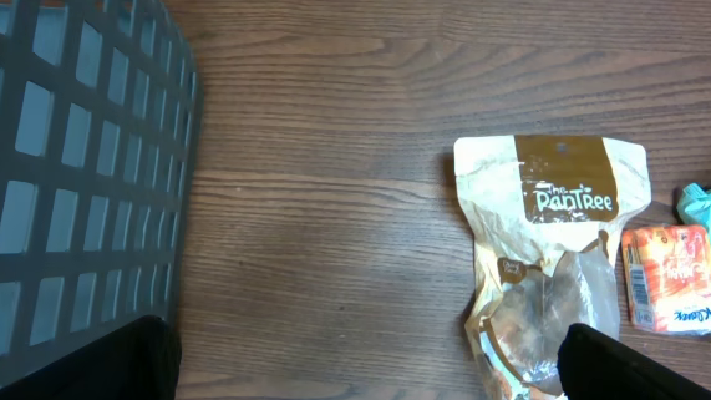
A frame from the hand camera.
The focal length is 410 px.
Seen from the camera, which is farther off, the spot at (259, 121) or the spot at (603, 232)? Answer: The spot at (259, 121).
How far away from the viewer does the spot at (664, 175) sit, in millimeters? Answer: 320 mm.
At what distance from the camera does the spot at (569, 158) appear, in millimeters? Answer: 288 mm.
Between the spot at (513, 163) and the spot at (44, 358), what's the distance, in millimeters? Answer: 283 mm.
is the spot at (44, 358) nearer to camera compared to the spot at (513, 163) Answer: Yes.
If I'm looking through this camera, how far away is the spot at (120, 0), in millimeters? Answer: 200 mm.
